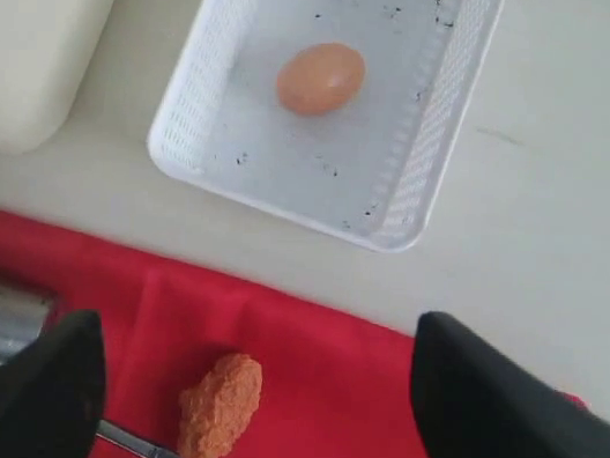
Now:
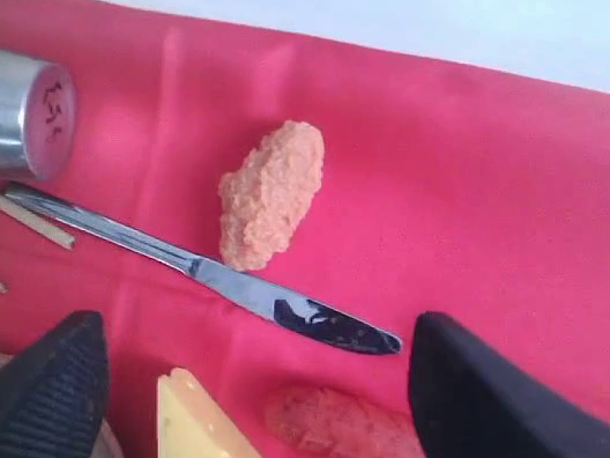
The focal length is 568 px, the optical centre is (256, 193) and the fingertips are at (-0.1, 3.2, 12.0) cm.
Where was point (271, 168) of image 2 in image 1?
[222, 395]
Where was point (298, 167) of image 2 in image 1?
[243, 395]
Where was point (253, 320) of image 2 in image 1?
out of view
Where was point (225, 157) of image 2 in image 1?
[186, 376]
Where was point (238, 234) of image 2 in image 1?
[194, 443]
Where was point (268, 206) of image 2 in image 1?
[218, 425]
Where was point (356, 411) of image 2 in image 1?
out of view
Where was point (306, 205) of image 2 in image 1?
[246, 421]
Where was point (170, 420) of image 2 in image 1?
out of view
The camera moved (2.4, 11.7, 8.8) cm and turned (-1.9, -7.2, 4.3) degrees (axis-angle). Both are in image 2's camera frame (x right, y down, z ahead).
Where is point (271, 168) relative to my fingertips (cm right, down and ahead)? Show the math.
In image 1: (222, 395)
Lens distortion: small
Without the rotation = (222, 395) rotated by (1.9, 7.2, -4.3) degrees = (308, 374)
Shift in y = 374 - 168 = 206 px
Pixels from centre = 374 - 193 = 181 px
Depth = (focal length × move down - pixels from centre × move ahead) / shift = (568 × 11.7 - 181 × 8.8) / 206 = (6645.6 - 1592.8) / 206 = 5052.8 / 206 = 24.5 cm
Right of the camera = (x - centre x) × depth / focal length = (271 - 256) × 24.5 / 568 = 0.6 cm
Down from the camera = (y - centre y) × depth / focal length = (168 - 193) × 24.5 / 568 = -1.1 cm
Offset = (right, down, depth) - fingertips = (0.6, -1.1, 24.5) - (-0.1, 3.2, 12.0) = (0.7, -4.3, 12.5) cm
Is that point where the fingertips would close? no
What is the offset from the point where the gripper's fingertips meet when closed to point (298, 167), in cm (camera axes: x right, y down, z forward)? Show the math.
In image 1: (243, 395)
Lens distortion: small
Without the rotation = (243, 395) rotated by (1.9, 7.2, -4.3) degrees = (329, 373)
Shift in y = 373 - 167 = 206 px
Pixels from centre = 373 - 193 = 180 px
Depth = (focal length × move down - pixels from centre × move ahead) / shift = (568 × 11.7 - 180 × 8.8) / 206 = (6645.6 - 1584) / 206 = 5061.6 / 206 = 24.6 cm
Right of the camera = (x - centre x) × depth / focal length = (298 - 256) × 24.6 / 568 = 1.8 cm
Down from the camera = (y - centre y) × depth / focal length = (167 - 193) × 24.6 / 568 = -1.1 cm
Offset = (right, down, depth) - fingertips = (1.8, -1.1, 24.6) - (-0.1, 3.2, 12.0) = (1.9, -4.3, 12.6) cm
Is that point where the fingertips would close? no
